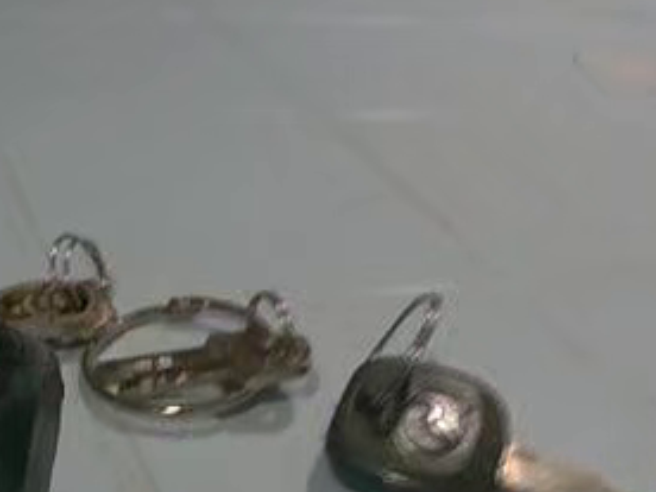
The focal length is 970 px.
Which is closest to the camera between the point at <279, 300> and the point at <410, 383>? Answer in a sentence. That would be the point at <410, 383>.
Range to the point at <55, 343>? [cm] Answer in a sentence. The depth is 20.5 centimetres.
What's the z-distance of the point at <476, 188> from the camera? [cm] Tell me briefly. Close to 30.2 centimetres.
Please compare the point at <412, 98> and the point at <600, 279> and say which is nearer to the camera. Tell me briefly. Should be the point at <600, 279>.
How far into the scene is the point at <257, 229>, counting from the camera? [cm] Tell me briefly. About 26.1 centimetres.
